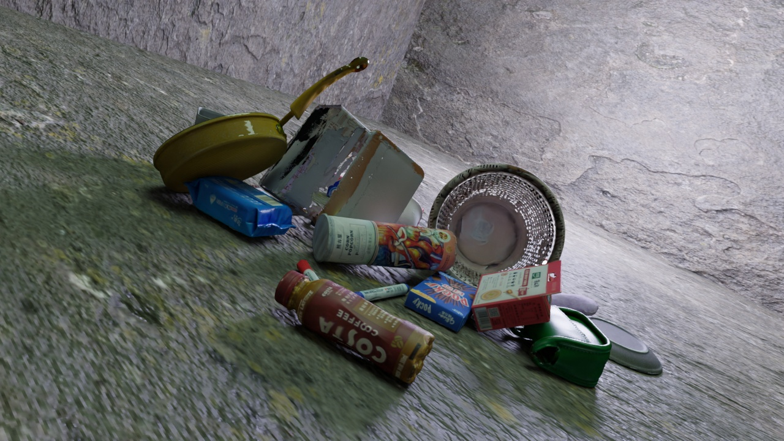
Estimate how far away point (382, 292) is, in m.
0.76
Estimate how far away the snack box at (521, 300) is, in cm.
82.0
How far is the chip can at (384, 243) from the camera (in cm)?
85.7
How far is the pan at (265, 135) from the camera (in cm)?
85.3
